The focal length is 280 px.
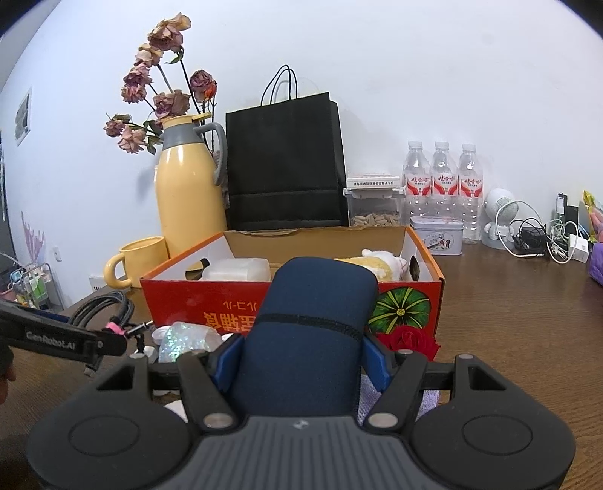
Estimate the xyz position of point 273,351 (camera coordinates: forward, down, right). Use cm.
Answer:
(11.0, 3.2, -1.1)

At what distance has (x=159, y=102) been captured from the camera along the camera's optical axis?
454 mm

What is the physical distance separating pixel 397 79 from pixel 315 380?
0.662 meters

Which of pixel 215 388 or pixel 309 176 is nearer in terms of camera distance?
pixel 215 388

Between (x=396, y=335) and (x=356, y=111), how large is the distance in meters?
0.545

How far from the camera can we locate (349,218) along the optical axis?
0.545m

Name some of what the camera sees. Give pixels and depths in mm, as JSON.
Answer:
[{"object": "red cardboard box", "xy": [211, 294], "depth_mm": 272}, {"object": "tin", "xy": [436, 235], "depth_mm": 481}, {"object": "dark blue soft case", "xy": [312, 320], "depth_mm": 117}]

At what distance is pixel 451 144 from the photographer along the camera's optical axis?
0.523 meters

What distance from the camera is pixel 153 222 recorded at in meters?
0.843

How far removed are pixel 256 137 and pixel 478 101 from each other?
20.52 inches

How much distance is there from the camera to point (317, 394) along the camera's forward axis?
0.100 meters

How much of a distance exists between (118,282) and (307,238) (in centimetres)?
35.4

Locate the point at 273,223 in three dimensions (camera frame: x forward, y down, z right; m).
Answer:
(0.597, -0.103, -0.061)

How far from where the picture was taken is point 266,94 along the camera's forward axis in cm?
59.9

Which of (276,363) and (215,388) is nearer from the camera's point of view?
(215,388)

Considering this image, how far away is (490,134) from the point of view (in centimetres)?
48.2

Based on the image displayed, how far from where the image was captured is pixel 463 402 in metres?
0.056

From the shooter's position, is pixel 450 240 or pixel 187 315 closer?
pixel 187 315
